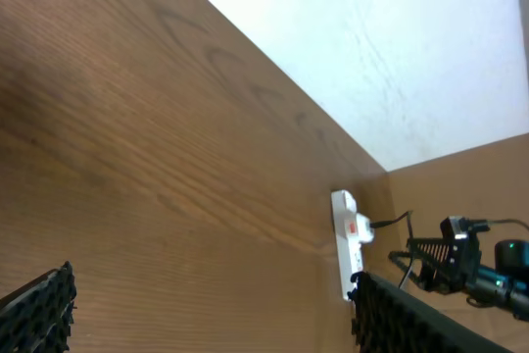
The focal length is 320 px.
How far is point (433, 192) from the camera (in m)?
0.926
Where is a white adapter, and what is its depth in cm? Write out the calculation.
Pixel: (353, 230)
Edges: (337, 245), (370, 242)
Span in the image = sqrt((370 - 337)**2 + (245 - 242)**2) = 33 px
Real span ~ 6.1 cm
Depth = focal length * real span / span in the image = 320 * 6.1 / 33 = 59.2 cm
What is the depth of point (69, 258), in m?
0.246
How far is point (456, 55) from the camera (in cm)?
60.3
